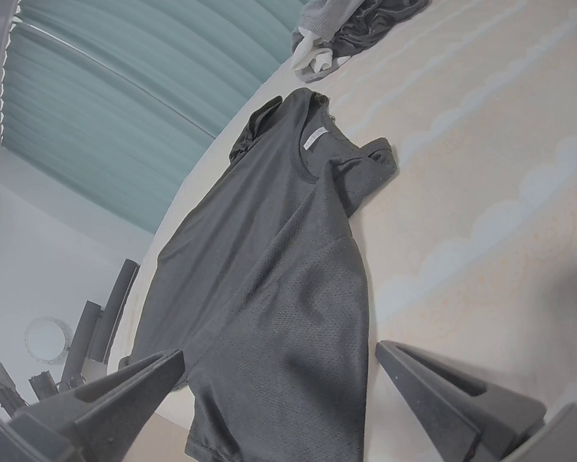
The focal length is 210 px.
Q: Report the depth value at the surface at <427, 129>. Answer in millimeters.
A: 122 mm.
Q: Which is farther away in this picture, the surface at <235, 404> or the surface at <123, 75>?
A: The surface at <123, 75>.
Q: How much further from the camera does the surface at <112, 277> appear to be than the surface at <306, 158> (millimeters)?
A: 1635 mm.
Q: the depth at the surface at <239, 70> (millimeters)?
A: 1289 mm.
Q: What distance separates the surface at <165, 75> from the camera (millimeters)?
A: 1218 mm.
Q: In three-dimensional space, how far apart are the surface at <123, 75> and the surface at <165, 75> (millimeters)?
A: 368 mm.
